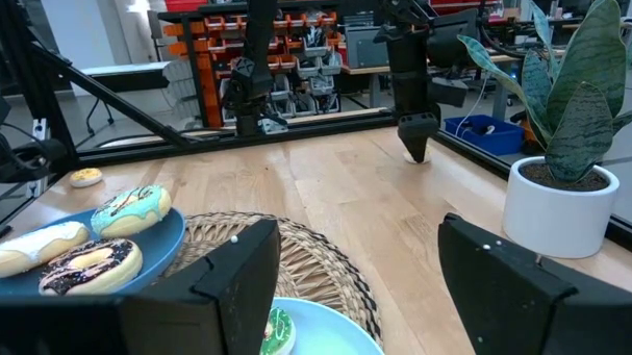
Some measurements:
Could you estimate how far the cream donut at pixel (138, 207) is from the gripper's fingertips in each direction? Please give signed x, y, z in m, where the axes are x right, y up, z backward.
(-0.213, -0.021, -0.249)

